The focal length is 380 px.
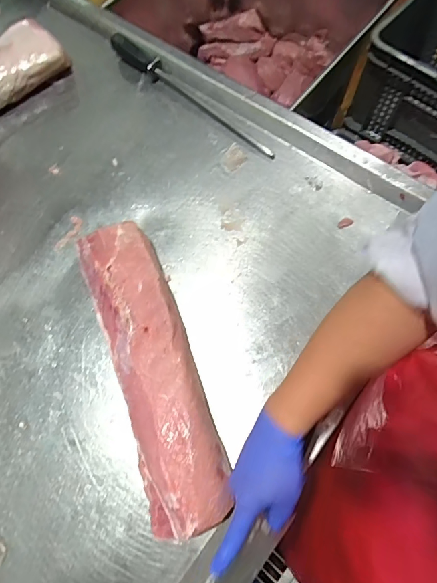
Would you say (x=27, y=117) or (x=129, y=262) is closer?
(x=129, y=262)

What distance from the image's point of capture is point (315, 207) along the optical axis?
64.4 centimetres

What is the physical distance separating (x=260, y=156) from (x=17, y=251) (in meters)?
0.464

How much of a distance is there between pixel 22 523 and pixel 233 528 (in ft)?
1.073

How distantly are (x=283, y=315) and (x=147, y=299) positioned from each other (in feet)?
0.695

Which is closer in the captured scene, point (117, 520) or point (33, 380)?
point (117, 520)

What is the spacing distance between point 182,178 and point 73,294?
0.922 feet

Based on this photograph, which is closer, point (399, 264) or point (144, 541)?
point (399, 264)

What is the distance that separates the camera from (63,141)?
72.7 centimetres

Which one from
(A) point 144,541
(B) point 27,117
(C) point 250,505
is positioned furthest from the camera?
(B) point 27,117

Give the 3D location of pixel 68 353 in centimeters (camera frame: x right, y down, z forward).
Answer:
(-23.9, 9.8, 59.9)

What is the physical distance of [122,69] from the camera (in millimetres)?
763

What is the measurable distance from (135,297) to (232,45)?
124.9 centimetres

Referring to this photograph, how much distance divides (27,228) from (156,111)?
1.068ft

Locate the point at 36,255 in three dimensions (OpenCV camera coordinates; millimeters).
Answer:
(-318, -64, 656)

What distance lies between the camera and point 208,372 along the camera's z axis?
58.0 centimetres

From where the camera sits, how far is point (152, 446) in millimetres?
495

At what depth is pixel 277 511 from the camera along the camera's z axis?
38.5cm

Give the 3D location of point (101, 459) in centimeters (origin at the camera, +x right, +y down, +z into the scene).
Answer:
(-17.0, 24.4, 54.7)

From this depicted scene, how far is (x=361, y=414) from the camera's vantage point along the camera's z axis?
425 mm

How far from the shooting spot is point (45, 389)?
58.4 cm

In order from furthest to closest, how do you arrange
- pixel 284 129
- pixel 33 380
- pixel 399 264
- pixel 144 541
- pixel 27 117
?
1. pixel 27 117
2. pixel 284 129
3. pixel 33 380
4. pixel 144 541
5. pixel 399 264

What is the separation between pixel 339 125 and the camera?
3.717ft
